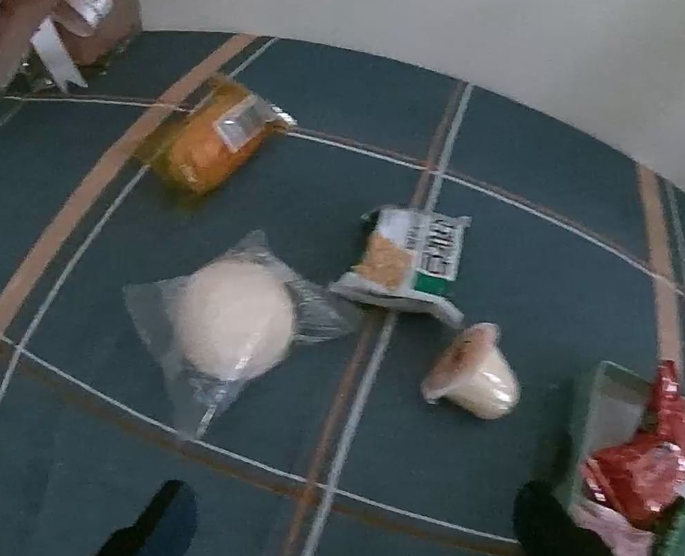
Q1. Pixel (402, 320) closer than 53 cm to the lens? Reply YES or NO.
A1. YES

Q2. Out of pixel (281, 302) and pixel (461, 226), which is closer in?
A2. pixel (281, 302)

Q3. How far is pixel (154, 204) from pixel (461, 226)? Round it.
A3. ~20 cm

